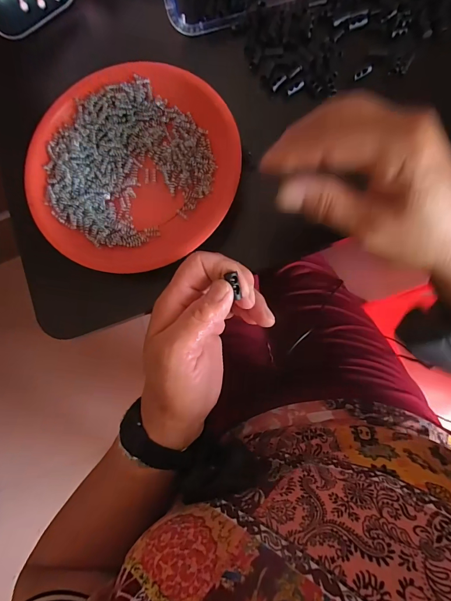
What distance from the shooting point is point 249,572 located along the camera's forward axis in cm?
19.1

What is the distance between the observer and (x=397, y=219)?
18.3cm

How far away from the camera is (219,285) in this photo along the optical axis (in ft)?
0.692

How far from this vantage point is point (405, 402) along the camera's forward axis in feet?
1.415

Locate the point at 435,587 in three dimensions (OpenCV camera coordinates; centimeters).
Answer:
(10.1, 13.9, 16.2)

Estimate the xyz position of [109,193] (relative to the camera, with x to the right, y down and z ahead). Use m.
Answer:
(-0.110, -0.102, 0.318)

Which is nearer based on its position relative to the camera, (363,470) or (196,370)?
(196,370)

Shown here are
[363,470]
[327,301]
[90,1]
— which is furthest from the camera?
[327,301]

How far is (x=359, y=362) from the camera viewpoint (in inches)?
17.90

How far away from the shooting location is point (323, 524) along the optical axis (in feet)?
0.664

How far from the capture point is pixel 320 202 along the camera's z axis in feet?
0.652

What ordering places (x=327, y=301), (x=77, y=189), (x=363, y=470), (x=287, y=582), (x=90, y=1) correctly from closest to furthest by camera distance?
(x=287, y=582) < (x=363, y=470) < (x=77, y=189) < (x=90, y=1) < (x=327, y=301)

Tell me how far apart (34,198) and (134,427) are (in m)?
0.225

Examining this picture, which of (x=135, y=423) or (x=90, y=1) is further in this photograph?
(x=90, y=1)

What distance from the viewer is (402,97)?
326 millimetres

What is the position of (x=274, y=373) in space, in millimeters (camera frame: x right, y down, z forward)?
(70, 105, 483)

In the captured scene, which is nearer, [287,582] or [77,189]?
[287,582]

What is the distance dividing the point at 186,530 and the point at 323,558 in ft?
0.289

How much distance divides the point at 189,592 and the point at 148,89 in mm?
389

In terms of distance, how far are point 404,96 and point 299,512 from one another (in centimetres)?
37.3

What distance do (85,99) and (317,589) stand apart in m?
0.410

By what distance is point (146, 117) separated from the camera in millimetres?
324

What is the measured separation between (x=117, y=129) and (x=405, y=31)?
284mm
